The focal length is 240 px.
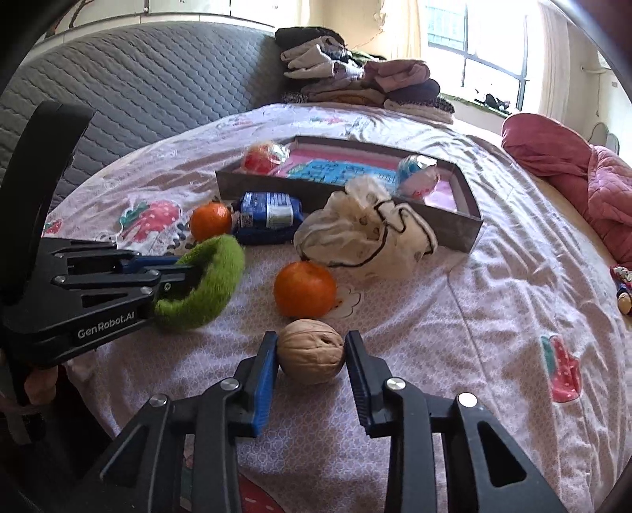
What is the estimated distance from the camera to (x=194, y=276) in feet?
0.529

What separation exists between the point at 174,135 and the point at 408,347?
0.966 meters

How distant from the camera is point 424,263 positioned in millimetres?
185

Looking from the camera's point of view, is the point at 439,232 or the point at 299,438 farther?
the point at 439,232

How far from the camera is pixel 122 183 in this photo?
1.097 feet

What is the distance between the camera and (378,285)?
16.8 centimetres

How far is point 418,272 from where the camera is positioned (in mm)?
177

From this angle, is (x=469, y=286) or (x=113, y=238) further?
(x=113, y=238)

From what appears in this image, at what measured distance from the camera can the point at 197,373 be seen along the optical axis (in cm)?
11.9

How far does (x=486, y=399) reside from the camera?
101mm

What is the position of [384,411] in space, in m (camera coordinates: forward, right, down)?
(0.066, 0.022, 0.043)

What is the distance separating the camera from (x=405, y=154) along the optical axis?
360 millimetres

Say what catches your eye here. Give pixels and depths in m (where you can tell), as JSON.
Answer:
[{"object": "green fuzzy ring", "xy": [221, 253]}, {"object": "walnut", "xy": [310, 351], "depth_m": 0.102}]

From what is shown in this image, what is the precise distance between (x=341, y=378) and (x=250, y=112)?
3.204 feet

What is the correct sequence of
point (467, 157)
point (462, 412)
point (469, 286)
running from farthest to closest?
point (467, 157) > point (469, 286) > point (462, 412)

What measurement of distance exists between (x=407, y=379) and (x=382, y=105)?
1382mm

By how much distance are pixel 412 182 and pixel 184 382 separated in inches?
10.69

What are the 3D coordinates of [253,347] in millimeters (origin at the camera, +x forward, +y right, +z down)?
(134, -35, 41)
